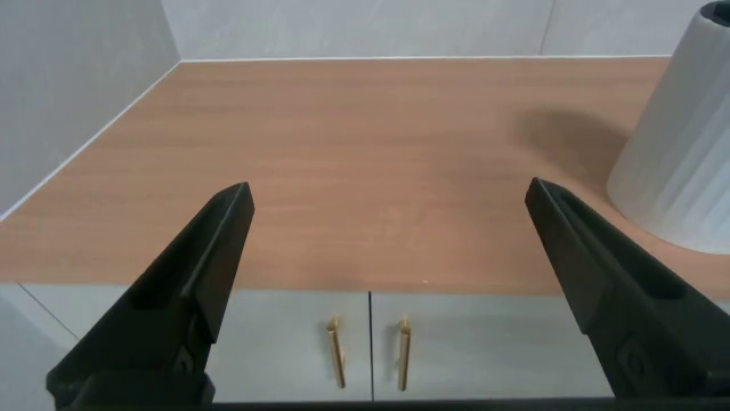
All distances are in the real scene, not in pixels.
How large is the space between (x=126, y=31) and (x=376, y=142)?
0.500m

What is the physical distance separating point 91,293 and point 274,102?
0.412 meters

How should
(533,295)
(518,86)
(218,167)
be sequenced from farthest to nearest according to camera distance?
(518,86) > (218,167) > (533,295)

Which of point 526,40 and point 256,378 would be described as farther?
point 526,40

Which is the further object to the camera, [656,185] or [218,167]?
[218,167]

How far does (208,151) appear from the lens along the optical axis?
1.798 ft

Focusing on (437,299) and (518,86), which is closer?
(437,299)

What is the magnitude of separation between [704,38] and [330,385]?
60.3cm

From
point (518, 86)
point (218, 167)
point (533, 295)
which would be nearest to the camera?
point (533, 295)

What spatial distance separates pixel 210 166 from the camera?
0.520 metres

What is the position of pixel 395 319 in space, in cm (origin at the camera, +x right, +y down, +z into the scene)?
(3.8, 12.3, 41.4)

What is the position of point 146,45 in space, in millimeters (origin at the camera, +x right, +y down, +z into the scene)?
(-412, -312, 720)

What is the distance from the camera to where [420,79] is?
0.748 meters

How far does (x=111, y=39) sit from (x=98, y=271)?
0.454 metres

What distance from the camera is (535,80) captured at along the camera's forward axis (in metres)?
0.740

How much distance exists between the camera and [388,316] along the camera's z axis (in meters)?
0.410

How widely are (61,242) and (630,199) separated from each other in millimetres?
625

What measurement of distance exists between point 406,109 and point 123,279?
48.7 cm

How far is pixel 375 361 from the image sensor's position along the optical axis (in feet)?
1.663

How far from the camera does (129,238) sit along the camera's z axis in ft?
1.367

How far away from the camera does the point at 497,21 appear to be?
0.761 meters

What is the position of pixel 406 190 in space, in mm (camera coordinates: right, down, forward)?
(58, -22, 480)

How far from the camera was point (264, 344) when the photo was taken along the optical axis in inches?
18.49
